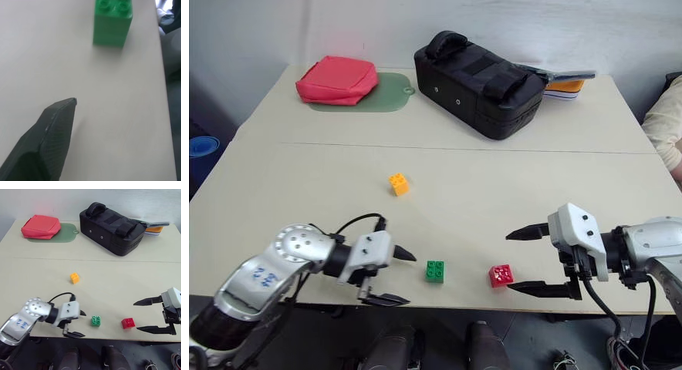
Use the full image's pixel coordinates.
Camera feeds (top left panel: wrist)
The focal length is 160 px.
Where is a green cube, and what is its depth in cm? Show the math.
Pixel: (113, 18)
Edges: (93, 19), (131, 21)
Apparent size = √((131 - 93)² + (21 - 19)²) = 38 px
Physical size ≈ 3.0 cm
Distance = focal length · physical size / apparent size = 160 · 3.0 / 38 = 12.6 cm
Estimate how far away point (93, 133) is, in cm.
11.8
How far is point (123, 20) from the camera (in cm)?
12.5
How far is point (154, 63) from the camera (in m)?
0.151
